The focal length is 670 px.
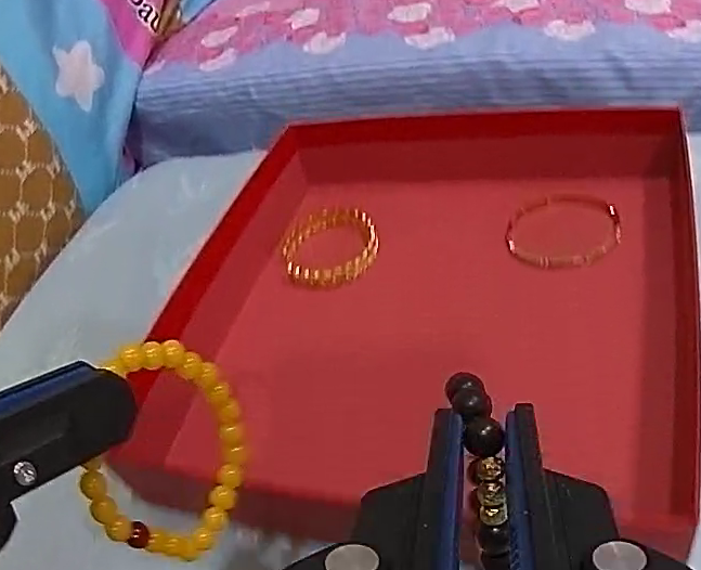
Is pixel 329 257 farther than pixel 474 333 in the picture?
Yes

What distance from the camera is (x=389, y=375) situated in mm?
314

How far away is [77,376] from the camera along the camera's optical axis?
15.8cm

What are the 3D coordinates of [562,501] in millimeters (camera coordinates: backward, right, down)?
(-90, 30, 32)

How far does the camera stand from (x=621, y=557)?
0.245 feet

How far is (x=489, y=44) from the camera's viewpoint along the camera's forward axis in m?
0.455

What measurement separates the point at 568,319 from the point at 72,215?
1.317 feet

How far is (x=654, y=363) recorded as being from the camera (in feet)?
0.886

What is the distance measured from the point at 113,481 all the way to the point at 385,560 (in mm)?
278

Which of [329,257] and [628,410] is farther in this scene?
[329,257]

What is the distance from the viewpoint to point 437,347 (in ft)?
1.040

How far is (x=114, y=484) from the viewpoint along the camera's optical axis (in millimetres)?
317

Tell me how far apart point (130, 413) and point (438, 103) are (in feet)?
1.221

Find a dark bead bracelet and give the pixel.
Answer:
(483, 438)

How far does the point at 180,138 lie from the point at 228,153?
53 millimetres

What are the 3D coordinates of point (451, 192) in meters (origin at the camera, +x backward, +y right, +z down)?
(-0.400, 0.060, -0.056)

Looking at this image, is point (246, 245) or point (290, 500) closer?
point (290, 500)

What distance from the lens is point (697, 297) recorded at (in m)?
0.228
